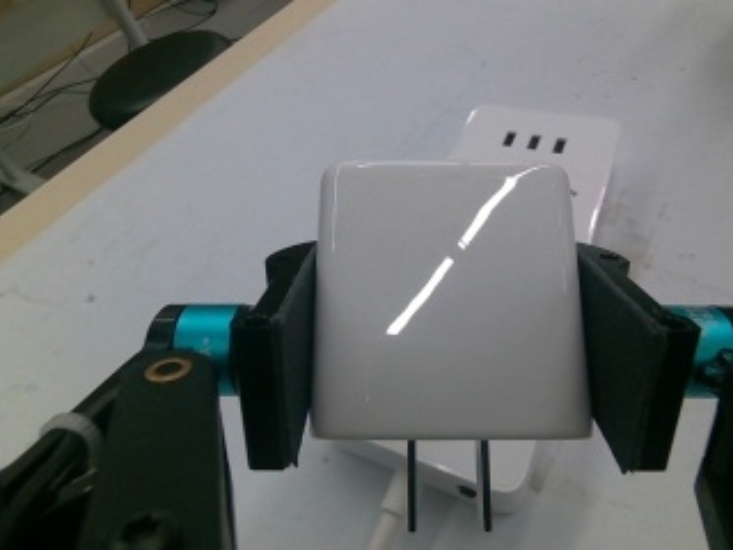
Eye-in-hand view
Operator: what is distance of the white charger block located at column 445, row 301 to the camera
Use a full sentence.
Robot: Looking through the camera, the white charger block located at column 445, row 301 is about 0.091 m away.
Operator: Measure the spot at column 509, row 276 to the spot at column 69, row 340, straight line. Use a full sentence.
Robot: The segment joining the spot at column 509, row 276 and the spot at column 69, row 340 has a length of 0.289 m.
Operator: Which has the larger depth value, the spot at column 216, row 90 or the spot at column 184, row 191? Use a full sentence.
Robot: Of the spot at column 216, row 90 and the spot at column 184, row 191, the one sitting further away is the spot at column 216, row 90.
